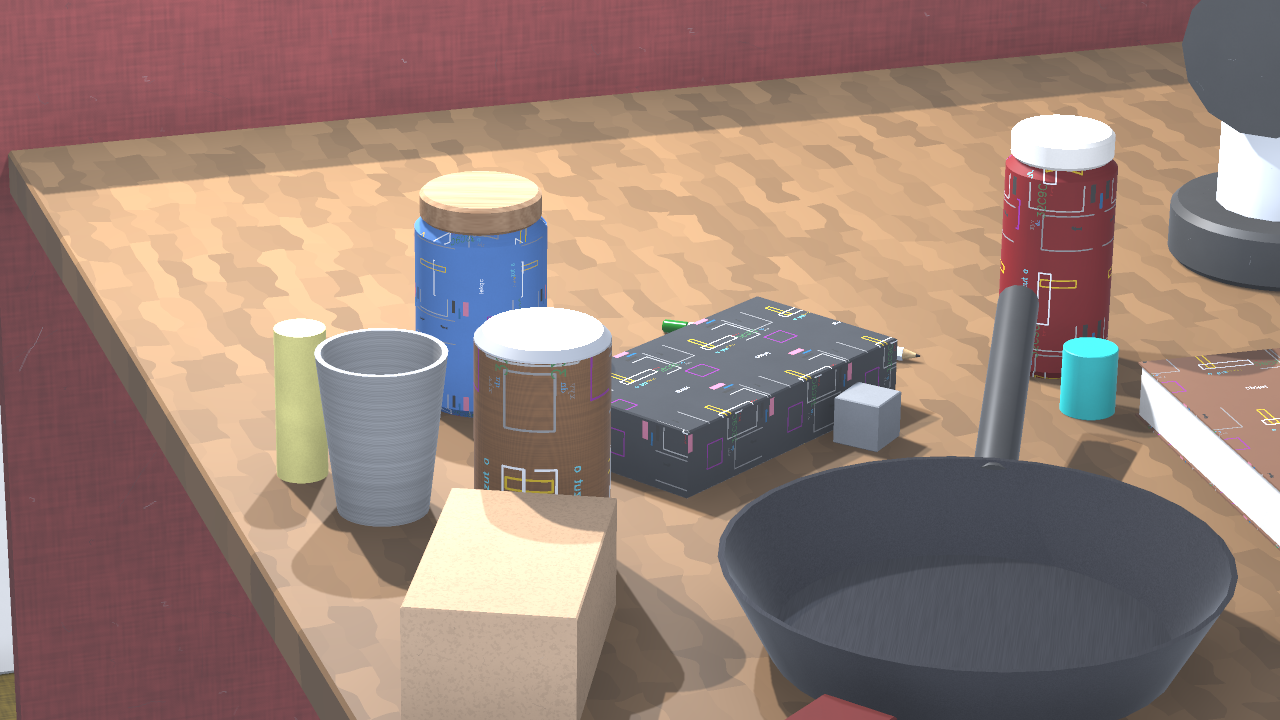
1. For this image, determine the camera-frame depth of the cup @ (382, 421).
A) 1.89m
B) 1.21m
A
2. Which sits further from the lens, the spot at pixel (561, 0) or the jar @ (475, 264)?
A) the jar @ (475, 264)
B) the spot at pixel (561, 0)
B
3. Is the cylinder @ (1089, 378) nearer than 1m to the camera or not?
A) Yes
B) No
B
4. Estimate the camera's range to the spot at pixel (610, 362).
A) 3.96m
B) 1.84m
B
